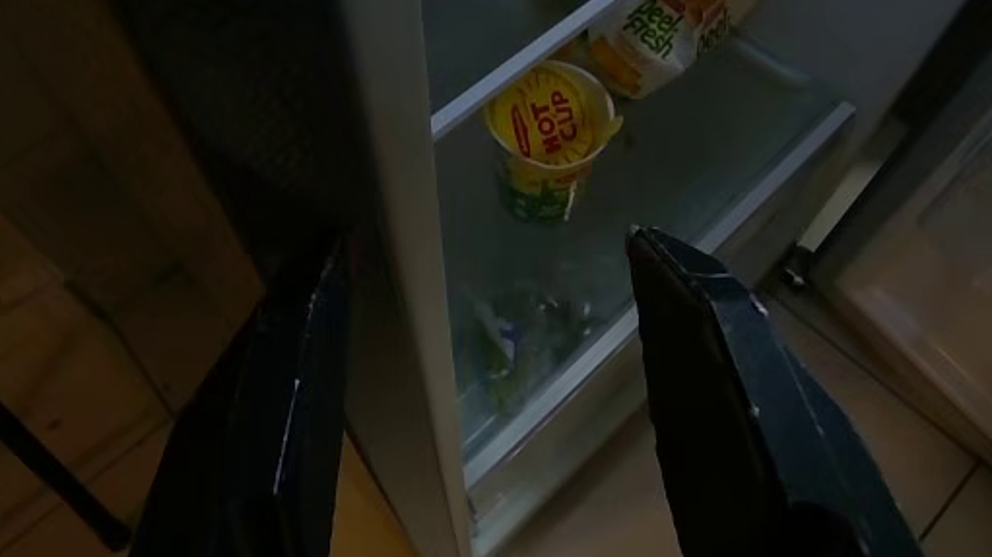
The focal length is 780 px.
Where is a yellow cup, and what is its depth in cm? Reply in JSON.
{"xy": [550, 121], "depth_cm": 57.2}
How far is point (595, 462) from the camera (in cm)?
80.2
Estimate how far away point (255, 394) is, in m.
0.075
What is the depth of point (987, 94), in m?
0.548
